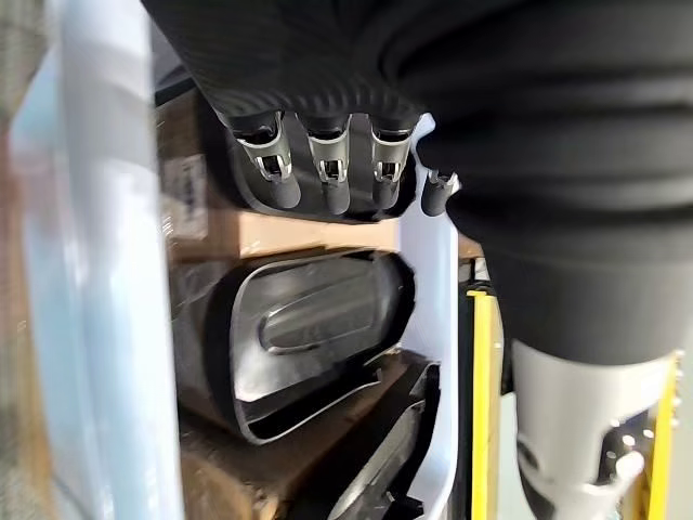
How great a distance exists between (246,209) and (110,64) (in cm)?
12.3

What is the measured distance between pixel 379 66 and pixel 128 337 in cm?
12.7

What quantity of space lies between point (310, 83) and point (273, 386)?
0.266 meters

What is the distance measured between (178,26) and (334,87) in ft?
0.104

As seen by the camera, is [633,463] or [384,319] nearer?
[633,463]

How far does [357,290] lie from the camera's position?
1.230ft

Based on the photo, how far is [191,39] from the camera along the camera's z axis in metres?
0.068

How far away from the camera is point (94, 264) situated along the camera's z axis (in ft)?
0.411

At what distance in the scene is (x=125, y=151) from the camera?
0.128m

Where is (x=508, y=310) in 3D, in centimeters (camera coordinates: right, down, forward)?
(3.0, 0.6, 6.7)

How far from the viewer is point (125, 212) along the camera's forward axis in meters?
0.128

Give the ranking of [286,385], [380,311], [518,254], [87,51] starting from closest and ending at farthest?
[518,254] → [87,51] → [286,385] → [380,311]

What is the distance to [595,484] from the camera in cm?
6.8

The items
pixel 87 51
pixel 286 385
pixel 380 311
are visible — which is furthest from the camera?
pixel 380 311

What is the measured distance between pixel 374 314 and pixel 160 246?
0.293m

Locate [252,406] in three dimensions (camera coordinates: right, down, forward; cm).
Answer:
(-8.3, 10.4, 27.8)

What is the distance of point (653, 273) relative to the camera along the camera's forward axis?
4.8cm

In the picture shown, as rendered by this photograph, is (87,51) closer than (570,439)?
No

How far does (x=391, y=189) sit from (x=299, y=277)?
158 millimetres

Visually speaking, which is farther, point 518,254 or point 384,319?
point 384,319

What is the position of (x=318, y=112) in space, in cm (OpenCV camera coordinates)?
(-0.9, -4.4, 8.8)

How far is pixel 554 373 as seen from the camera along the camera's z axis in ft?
0.207

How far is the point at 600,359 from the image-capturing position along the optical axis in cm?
5.6
